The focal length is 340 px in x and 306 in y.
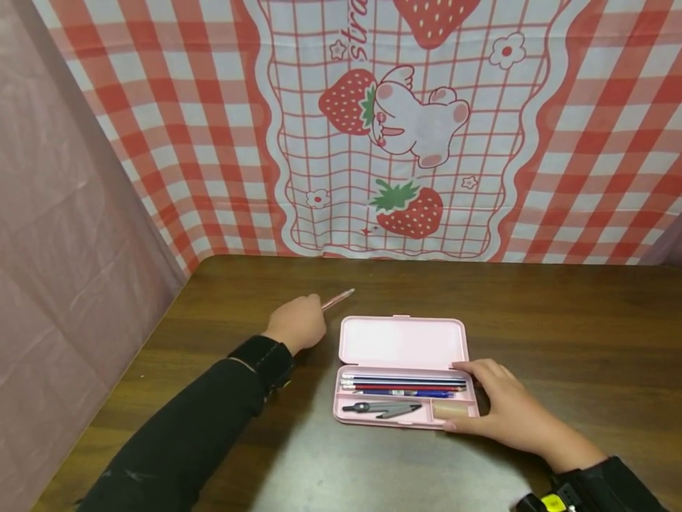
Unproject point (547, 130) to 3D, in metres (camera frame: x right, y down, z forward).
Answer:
(0.315, -0.211, 0.527)

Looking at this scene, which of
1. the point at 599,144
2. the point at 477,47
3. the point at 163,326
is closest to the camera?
the point at 477,47

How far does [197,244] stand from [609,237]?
832mm

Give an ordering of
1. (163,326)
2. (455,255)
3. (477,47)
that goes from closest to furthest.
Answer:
(477,47)
(163,326)
(455,255)

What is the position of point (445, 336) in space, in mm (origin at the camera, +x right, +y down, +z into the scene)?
(166, 142, 550)

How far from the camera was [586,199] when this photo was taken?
1.957 ft

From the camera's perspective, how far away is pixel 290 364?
0.453m

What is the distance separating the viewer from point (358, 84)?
52.8 centimetres

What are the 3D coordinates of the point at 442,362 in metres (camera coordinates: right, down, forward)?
(0.156, 0.181, 0.530)

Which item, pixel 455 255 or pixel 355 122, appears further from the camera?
pixel 455 255

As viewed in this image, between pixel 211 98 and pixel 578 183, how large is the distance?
2.038ft

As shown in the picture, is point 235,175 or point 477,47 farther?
point 235,175

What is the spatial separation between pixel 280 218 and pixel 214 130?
0.221 meters

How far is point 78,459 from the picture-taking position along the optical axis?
460 millimetres

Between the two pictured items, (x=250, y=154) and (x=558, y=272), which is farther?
(x=558, y=272)

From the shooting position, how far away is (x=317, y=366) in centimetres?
56.1

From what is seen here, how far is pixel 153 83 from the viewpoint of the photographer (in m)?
0.535

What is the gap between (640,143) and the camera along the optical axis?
0.527 m

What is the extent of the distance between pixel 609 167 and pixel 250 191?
0.619m

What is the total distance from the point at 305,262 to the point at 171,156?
1.151 feet

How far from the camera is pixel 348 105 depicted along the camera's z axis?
549mm

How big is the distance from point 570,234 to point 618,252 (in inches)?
4.53

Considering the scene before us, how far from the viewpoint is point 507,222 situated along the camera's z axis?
2.162ft
